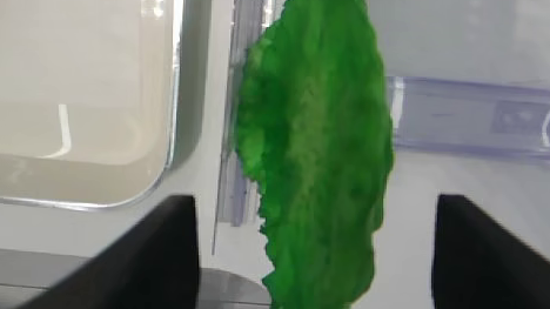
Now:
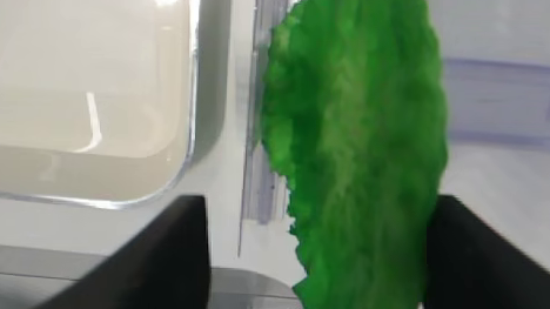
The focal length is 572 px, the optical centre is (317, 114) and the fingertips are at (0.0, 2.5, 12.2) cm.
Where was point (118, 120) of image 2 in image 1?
[95, 129]
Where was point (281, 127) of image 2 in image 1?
[253, 137]
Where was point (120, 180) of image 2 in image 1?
[100, 185]
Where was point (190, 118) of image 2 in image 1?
[171, 127]
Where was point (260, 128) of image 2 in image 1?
[234, 138]
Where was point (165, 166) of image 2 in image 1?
[144, 172]
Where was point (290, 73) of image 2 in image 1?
[262, 88]
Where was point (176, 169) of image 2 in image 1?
[156, 175]
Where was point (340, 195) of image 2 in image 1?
[305, 195]
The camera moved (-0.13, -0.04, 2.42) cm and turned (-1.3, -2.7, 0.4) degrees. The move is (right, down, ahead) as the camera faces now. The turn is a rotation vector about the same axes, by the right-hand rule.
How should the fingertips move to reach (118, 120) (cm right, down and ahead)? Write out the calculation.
In image 1: (95, 129)
Lens distortion: small
With the camera's turn undone = (95, 129) rotated by (1.3, 2.7, -0.4) degrees = (126, 117)
Disparity in x = 126 - 118 = 8 px, too small to triangulate
Depth: about 23.2 cm
Right of the camera = (x - centre x) * depth / focal length = (118 - 317) * 23.2 / 572 = -8.1 cm
Down from the camera = (y - centre y) * depth / focal length = (120 - 114) * 23.2 / 572 = 0.2 cm
Offset = (right, down, depth) - fingertips = (-8.1, 0.2, 23.2) - (0.0, 2.5, 12.2) = (-8.1, -2.3, 11.0) cm
Is that point where the fingertips would close? no
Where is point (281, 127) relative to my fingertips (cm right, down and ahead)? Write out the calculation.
In image 1: (253, 137)
Lens distortion: small
With the camera's turn undone = (253, 137) rotated by (1.3, 2.7, -0.4) degrees = (280, 124)
Disparity in y = 124 - 127 = -3 px, too small to triangulate
Depth: about 21.6 cm
Right of the camera = (x - centre x) * depth / focal length = (281 - 317) * 21.6 / 572 = -1.4 cm
Down from the camera = (y - centre y) * depth / focal length = (127 - 114) * 21.6 / 572 = 0.5 cm
Offset = (right, down, depth) - fingertips = (-1.4, 0.5, 21.6) - (0.0, 2.5, 12.2) = (-1.4, -2.0, 9.4) cm
Is that point where the fingertips would close? no
